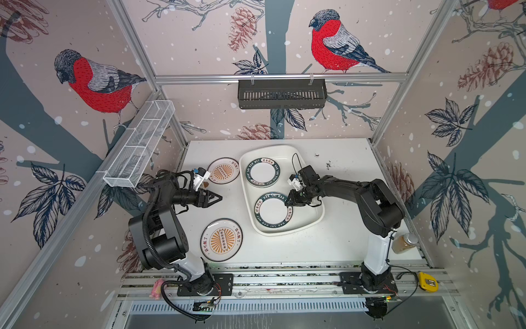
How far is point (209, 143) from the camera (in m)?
1.236
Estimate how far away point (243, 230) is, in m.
0.896
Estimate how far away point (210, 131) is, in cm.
123.0
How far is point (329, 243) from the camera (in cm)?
84.8
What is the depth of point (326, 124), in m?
1.190
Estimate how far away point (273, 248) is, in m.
0.836
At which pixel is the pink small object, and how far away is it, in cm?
(156, 292), 71.2 cm
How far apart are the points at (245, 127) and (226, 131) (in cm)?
11.7
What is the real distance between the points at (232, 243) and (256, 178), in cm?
33.1
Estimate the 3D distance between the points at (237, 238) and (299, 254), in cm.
27.0
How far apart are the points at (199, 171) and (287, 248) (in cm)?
48.3
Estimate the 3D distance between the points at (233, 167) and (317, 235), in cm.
55.5
